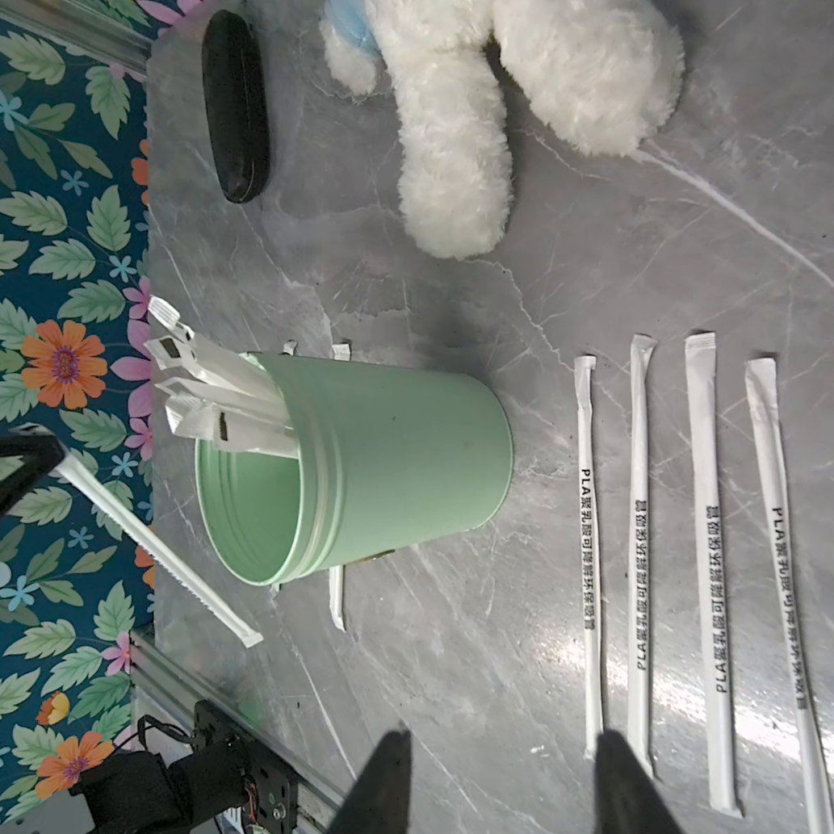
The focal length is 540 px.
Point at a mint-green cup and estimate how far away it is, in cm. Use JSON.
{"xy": [397, 476], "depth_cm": 28.1}
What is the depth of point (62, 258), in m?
0.68
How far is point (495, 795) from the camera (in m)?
0.38
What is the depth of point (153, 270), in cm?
68.1
